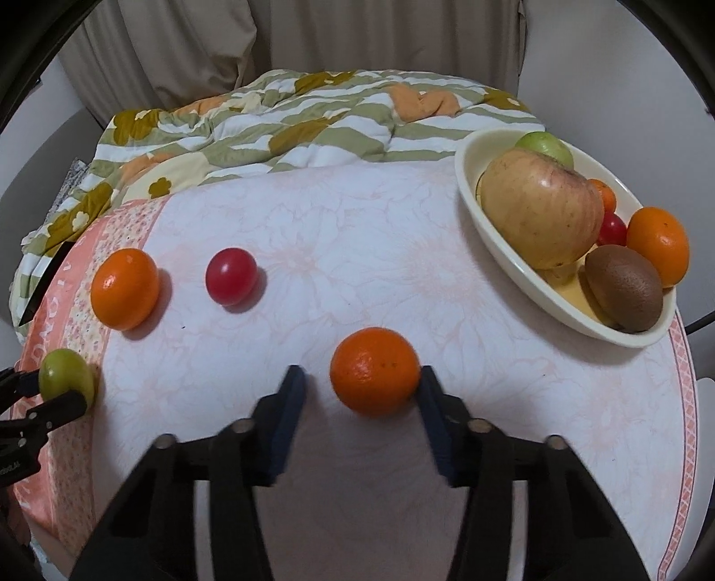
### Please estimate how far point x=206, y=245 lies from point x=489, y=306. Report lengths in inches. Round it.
8 inches.

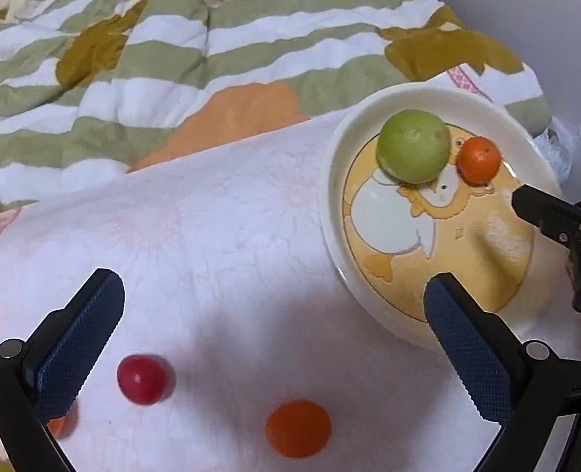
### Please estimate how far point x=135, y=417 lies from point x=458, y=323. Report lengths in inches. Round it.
8 inches.

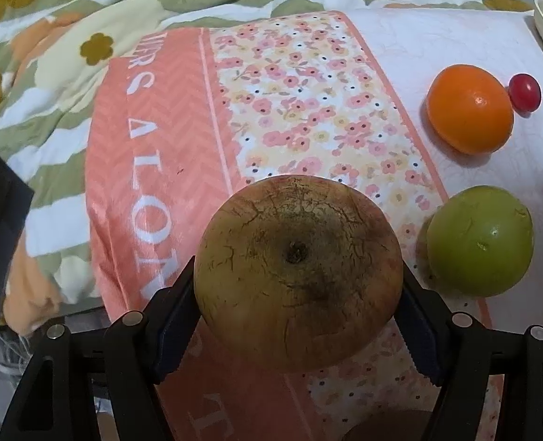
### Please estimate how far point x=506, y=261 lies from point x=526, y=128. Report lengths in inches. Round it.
6 inches.

